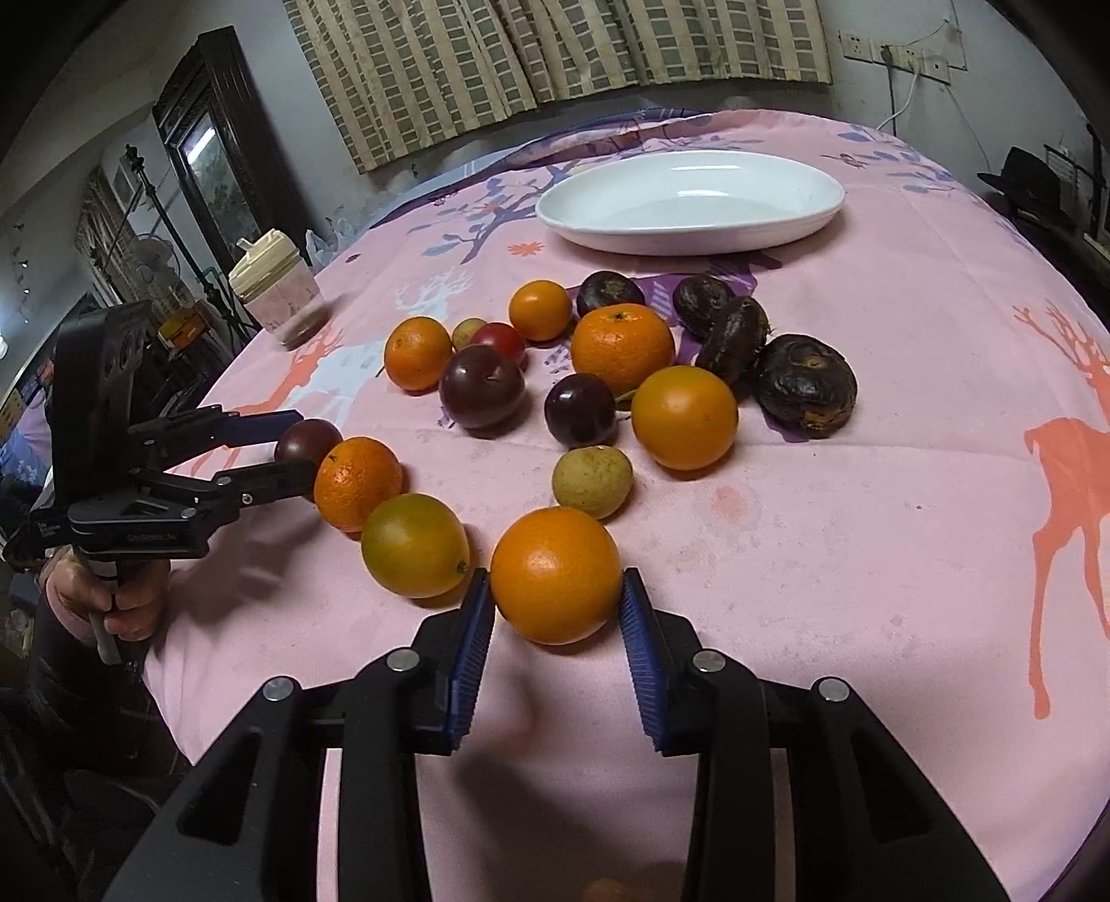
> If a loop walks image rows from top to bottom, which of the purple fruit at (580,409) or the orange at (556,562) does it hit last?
The orange.
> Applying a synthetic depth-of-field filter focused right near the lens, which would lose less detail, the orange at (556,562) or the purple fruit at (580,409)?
The orange.
